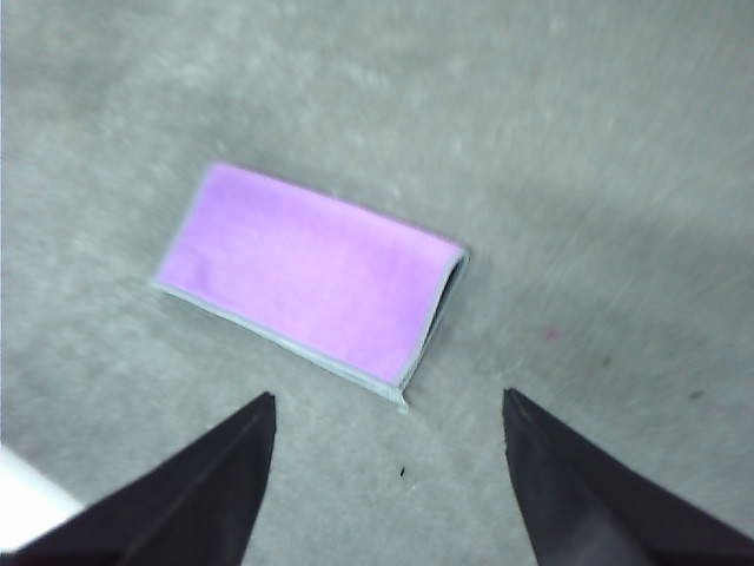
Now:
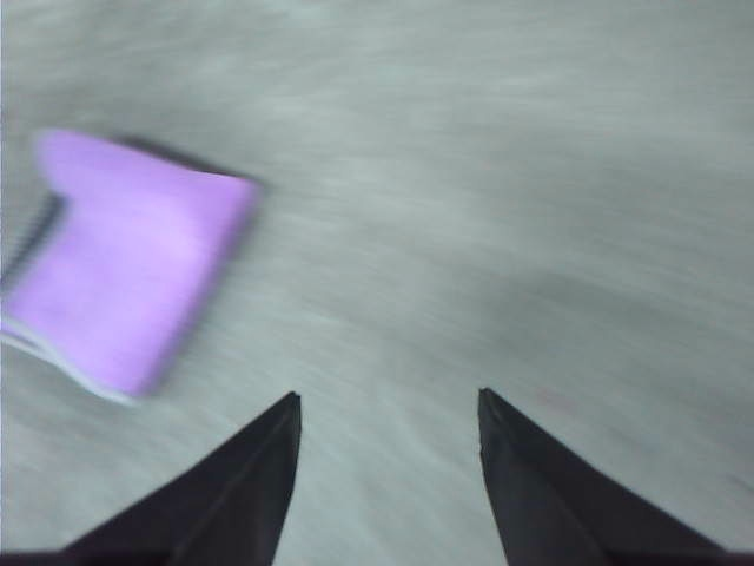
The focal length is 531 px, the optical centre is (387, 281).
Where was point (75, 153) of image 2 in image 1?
[223, 169]
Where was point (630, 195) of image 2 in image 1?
[603, 195]
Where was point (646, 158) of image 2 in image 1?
[614, 170]
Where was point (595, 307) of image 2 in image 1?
[576, 270]
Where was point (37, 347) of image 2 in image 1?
[191, 297]
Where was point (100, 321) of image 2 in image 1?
[235, 280]
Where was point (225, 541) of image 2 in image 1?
on the gripper
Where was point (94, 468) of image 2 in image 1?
[227, 380]
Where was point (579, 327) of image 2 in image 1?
[564, 283]
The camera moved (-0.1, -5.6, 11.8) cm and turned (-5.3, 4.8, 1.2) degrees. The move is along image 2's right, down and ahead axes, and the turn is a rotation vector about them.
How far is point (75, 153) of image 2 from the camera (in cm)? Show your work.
In image 1: (223, 169)
Lens distortion: small
With the camera's turn undone = (223, 169) rotated by (5.3, -4.8, -1.2) degrees = (165, 116)
Parallax in x = 165 − 75 = 90 px
Pixels from centre = 165 − 387 = -222 px
Depth = (focal length × move right − pixels from centre × move ahead) ÷ parallax = (531 × (-0.1) − (-222) × 11.8) ÷ 90 = (-53.1 − (-2619.6)) ÷ 90 = 2566.5 ÷ 90 = 28.5 cm
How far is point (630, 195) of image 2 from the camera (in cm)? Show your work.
In image 1: (603, 195)
Lens distortion: small
With the camera's turn undone = (603, 195) rotated by (5.3, -4.8, -1.2) degrees = (554, 143)
Parallax in x = 554 − 630 = -76 px
Pixels from centre = 554 − 387 = 167 px
Depth = (focal length × move right − pixels from centre × move ahead) ÷ parallax = (531 × (-0.1) − 167 × 11.8) ÷ (-76) = (-53.1 − 1970.6) ÷ (-76) = -2023.7 ÷ (-76) = 26.6 cm
